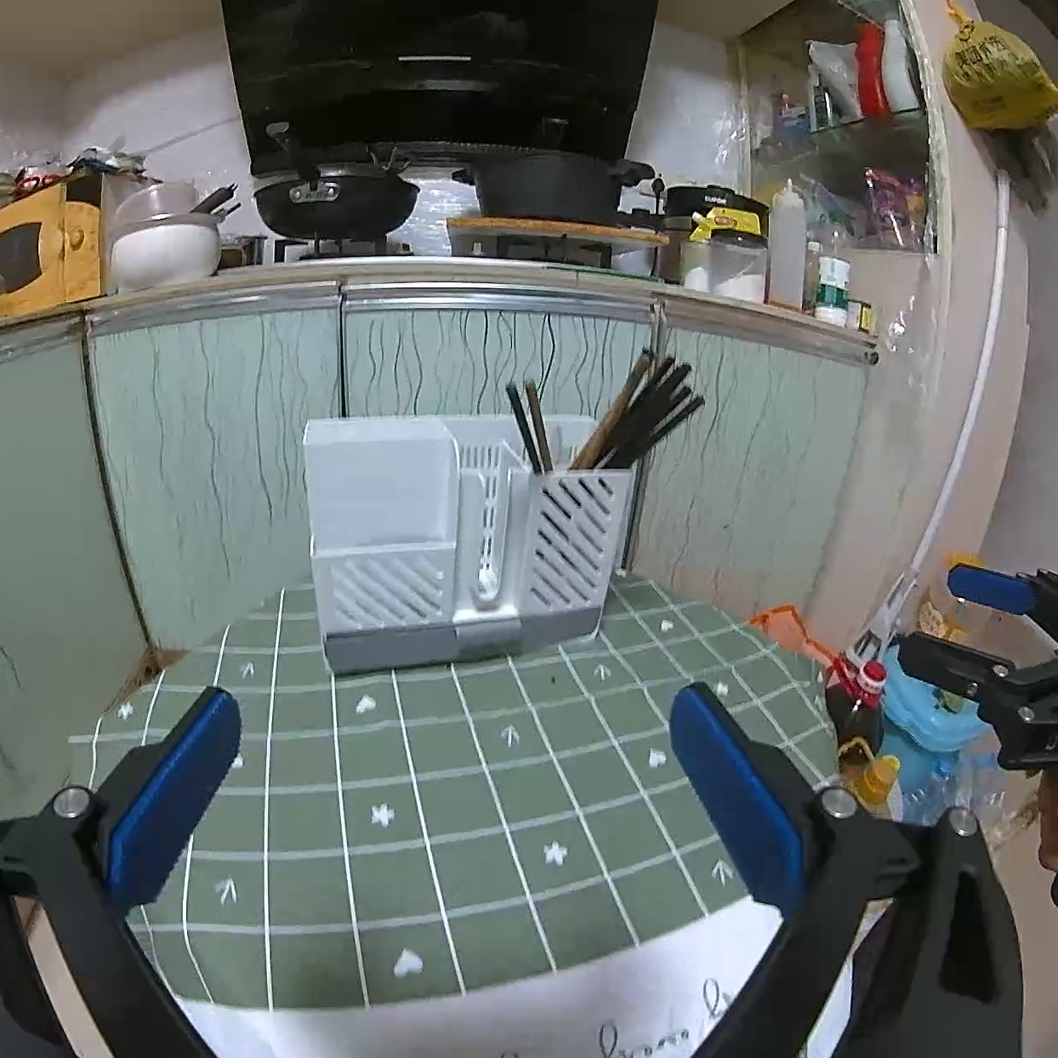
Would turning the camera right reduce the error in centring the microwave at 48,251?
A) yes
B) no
B
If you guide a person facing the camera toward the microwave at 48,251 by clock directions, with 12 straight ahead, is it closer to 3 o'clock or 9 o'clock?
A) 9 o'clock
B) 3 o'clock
B
